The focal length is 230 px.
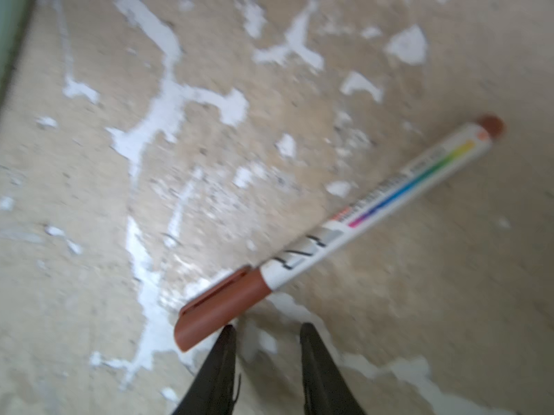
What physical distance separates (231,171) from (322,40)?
61mm

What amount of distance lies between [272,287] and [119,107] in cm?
9.6

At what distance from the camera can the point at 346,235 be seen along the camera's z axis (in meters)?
0.09

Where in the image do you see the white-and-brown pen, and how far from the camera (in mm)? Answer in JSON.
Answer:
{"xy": [376, 208], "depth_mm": 91}

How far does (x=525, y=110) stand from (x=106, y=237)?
6.97 inches

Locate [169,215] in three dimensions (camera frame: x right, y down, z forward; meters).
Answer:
(-0.046, 0.003, 0.098)

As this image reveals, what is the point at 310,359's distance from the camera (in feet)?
0.25

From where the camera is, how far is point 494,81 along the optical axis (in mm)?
95

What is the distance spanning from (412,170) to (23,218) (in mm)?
166

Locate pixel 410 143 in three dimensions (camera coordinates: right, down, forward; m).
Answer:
(0.053, -0.024, 0.096)

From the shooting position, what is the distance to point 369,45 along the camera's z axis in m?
0.10

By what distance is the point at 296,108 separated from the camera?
9.6cm

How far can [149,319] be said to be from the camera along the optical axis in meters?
0.10

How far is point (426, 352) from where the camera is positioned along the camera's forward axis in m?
0.10

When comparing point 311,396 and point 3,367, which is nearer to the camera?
point 311,396

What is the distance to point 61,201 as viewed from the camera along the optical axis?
3.87 inches
